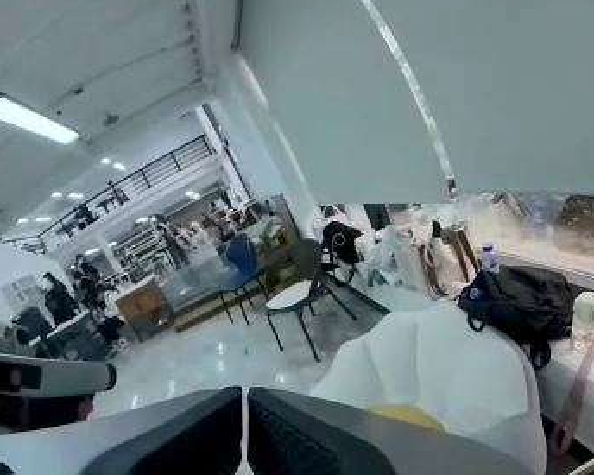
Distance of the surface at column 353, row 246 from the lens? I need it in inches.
71.4in
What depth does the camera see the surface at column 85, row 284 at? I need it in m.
3.232m
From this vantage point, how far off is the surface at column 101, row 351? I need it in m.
2.986m
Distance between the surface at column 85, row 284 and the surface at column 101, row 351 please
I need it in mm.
1120mm
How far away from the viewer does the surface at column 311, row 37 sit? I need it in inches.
52.2in
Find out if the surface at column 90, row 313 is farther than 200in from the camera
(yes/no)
no
